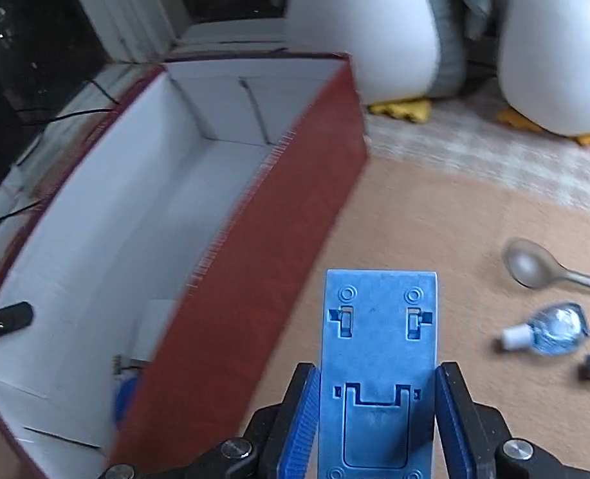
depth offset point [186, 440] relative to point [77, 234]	-4.7 in.
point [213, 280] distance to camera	7.2 in.
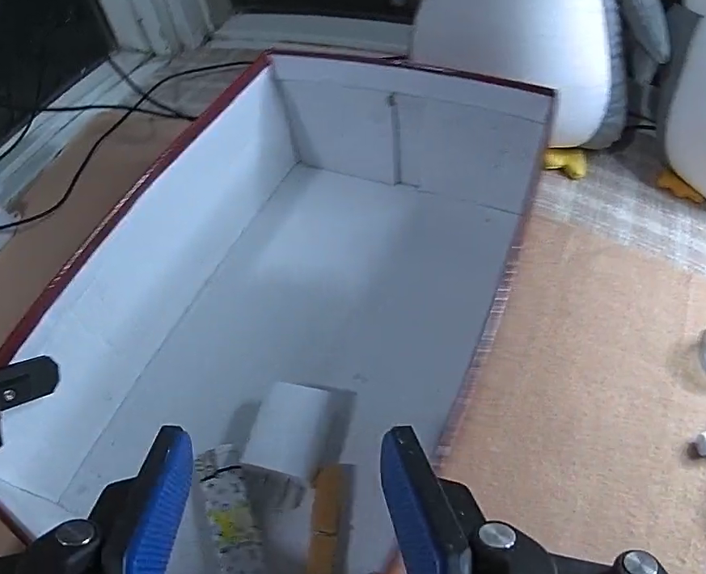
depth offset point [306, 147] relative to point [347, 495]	5.5 in.
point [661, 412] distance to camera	9.4 in.
